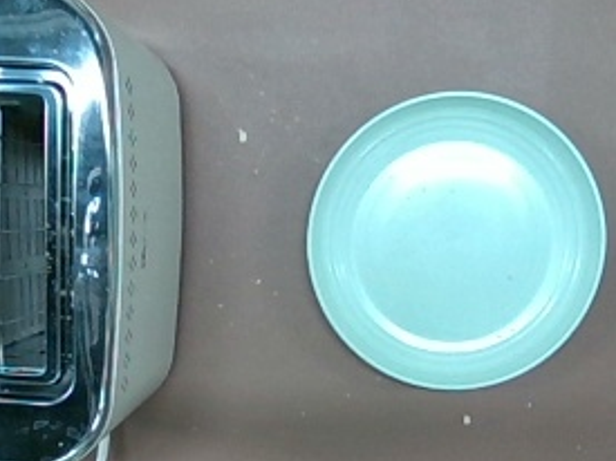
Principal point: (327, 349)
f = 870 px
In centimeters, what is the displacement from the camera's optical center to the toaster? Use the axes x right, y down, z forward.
(-13.2, -11.3, 41.7)
